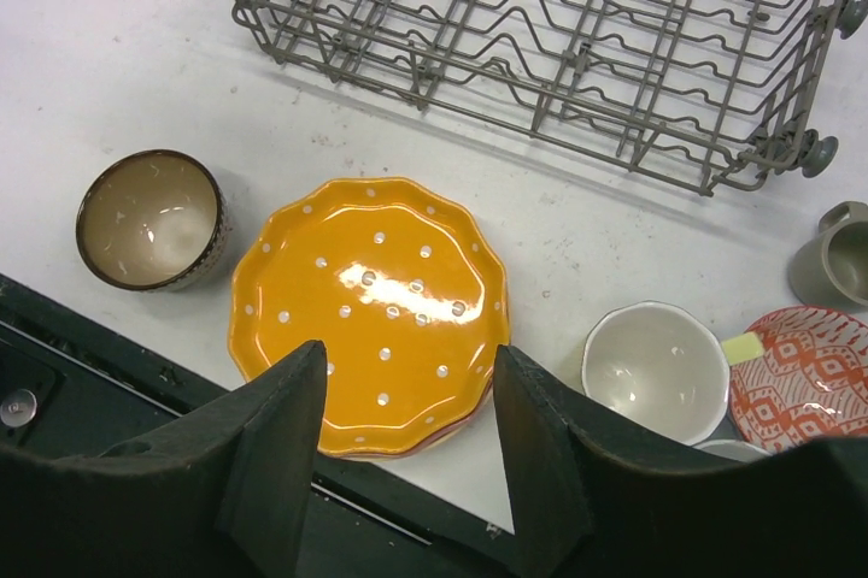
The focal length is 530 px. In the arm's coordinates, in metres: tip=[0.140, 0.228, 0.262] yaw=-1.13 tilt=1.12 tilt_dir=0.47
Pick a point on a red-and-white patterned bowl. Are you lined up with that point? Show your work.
Red-and-white patterned bowl: pixel (828, 385)
Where the gripper would land if it went straight down: (432, 390)
Offset right in the image: about 0.288 m
Offset up in the image: about 0.003 m
Image right, in the arm's axes = (cos(yaw), sin(yaw)) = (cos(-1.13), sin(-1.13)) = (0.427, -0.904)
Image up, in the arm's axes = (-sin(yaw), cos(yaw)) = (0.904, 0.427)
Move = offset right * image right + offset up * image up = 0.288 * (0.427, -0.904) + 0.003 * (0.904, 0.427) = (0.126, -0.259) m
New position = tip + move = (0.140, 0.228) + (0.126, -0.259) = (0.266, -0.031) m
Distance to move = sqrt(0.126^2 + (-0.259)^2) = 0.288 m
Lined up (within 0.02 m)? 0.288 >= 0.02, so no
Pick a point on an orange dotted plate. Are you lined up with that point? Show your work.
Orange dotted plate: pixel (370, 276)
Where the gripper would land if it went straight down: (432, 390)
Offset right in the image: about -0.043 m
Offset up in the image: about 0.081 m
Image right, in the arm's axes = (cos(yaw), sin(yaw)) = (cos(-1.13), sin(-1.13)) = (0.427, -0.904)
Image up, in the arm's axes = (-sin(yaw), cos(yaw)) = (0.904, 0.427)
Move = offset right * image right + offset up * image up = -0.043 * (0.427, -0.904) + 0.081 * (0.904, 0.427) = (0.055, 0.073) m
New position = tip + move = (0.140, 0.228) + (0.055, 0.073) = (0.195, 0.301) m
Distance to move = sqrt(0.055^2 + 0.073^2) = 0.091 m
Lined up (within 0.02 m)? 0.091 >= 0.02, so no
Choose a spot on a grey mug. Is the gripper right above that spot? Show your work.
Grey mug: pixel (856, 267)
Where the gripper would land if it went straight down: (432, 390)
Offset right in the image: about 0.325 m
Offset up in the image: about 0.091 m
Image right, in the arm's axes = (cos(yaw), sin(yaw)) = (cos(-1.13), sin(-1.13)) = (0.427, -0.904)
Image up, in the arm's axes = (-sin(yaw), cos(yaw)) = (0.904, 0.427)
Move = offset right * image right + offset up * image up = 0.325 * (0.427, -0.904) + 0.091 * (0.904, 0.427) = (0.221, -0.255) m
New position = tip + move = (0.140, 0.228) + (0.221, -0.255) = (0.361, -0.027) m
Distance to move = sqrt(0.221^2 + (-0.255)^2) = 0.337 m
Lined up (within 0.02 m)? 0.337 >= 0.02, so no
